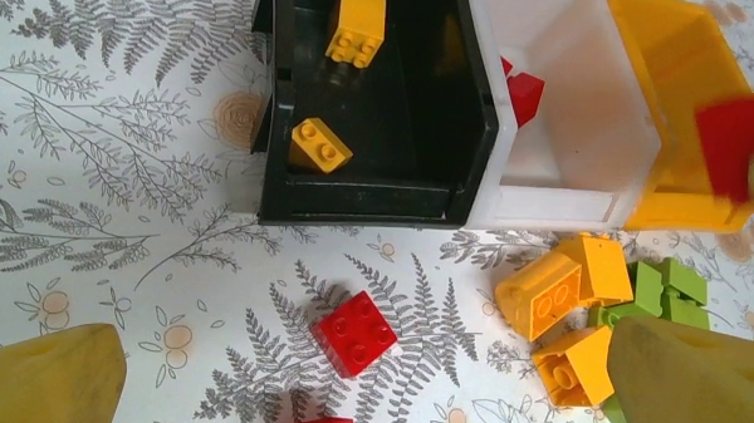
(1) From the viewpoint of someone looking out from the camera, is the orange-yellow bin at (672, 75) on their left or right?
Solution: right
(2) Measured horizontally, which side edge of the photo is a longer distance from the white bin at (566, 50): right or left?
Solution: left
(3) In which direction, right or left, would the white bin at (566, 50) travel across the frame if it were brought toward the middle?
Solution: left
